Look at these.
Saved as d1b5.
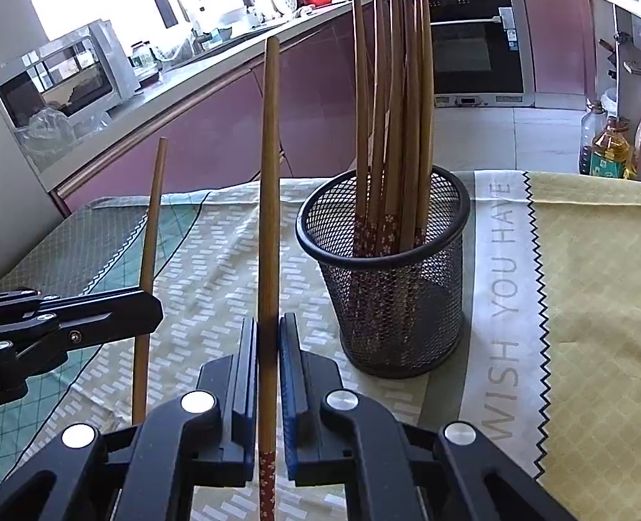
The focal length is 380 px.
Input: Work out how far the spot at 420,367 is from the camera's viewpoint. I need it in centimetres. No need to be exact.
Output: 21 cm
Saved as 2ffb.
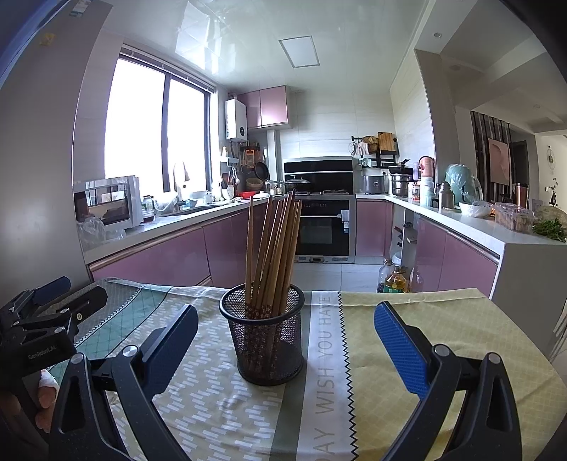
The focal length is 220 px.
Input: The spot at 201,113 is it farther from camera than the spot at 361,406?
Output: yes
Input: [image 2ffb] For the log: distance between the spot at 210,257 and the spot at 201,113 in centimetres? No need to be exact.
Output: 185 cm
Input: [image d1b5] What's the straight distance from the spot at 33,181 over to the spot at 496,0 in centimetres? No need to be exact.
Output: 223 cm
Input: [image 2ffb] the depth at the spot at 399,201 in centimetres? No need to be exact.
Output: 149 cm
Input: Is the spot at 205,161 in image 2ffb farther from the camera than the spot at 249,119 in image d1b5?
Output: yes
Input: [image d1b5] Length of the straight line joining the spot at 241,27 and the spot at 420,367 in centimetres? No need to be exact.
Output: 197 cm
